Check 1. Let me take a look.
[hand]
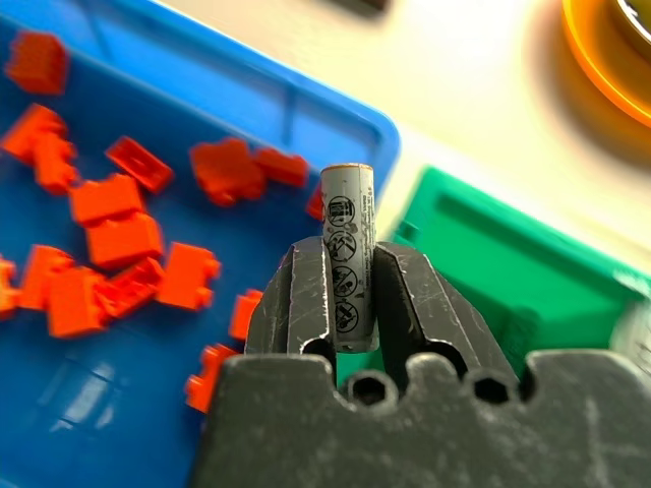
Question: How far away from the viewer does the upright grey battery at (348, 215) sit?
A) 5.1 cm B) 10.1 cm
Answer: B) 10.1 cm

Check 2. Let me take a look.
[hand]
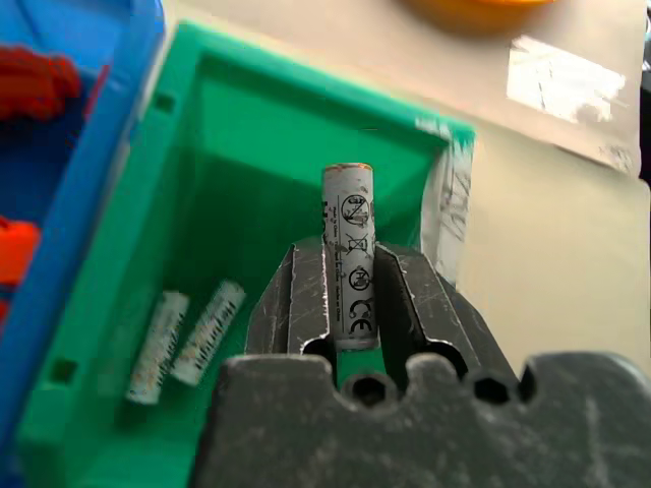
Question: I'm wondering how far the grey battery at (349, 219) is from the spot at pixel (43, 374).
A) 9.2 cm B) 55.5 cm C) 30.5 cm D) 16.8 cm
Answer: A) 9.2 cm

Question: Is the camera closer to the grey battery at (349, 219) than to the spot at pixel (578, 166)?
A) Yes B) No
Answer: A) Yes

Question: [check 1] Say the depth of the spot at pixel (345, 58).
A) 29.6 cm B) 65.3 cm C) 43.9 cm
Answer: A) 29.6 cm

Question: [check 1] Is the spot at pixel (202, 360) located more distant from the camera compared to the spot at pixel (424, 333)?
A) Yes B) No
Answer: A) Yes

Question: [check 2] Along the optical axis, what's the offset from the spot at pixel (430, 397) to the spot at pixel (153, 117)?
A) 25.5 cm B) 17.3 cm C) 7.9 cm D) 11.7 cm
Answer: C) 7.9 cm

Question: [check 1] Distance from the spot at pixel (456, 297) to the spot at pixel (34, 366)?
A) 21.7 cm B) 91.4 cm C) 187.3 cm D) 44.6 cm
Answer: A) 21.7 cm

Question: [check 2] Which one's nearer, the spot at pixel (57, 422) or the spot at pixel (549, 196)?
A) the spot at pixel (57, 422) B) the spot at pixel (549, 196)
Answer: A) the spot at pixel (57, 422)

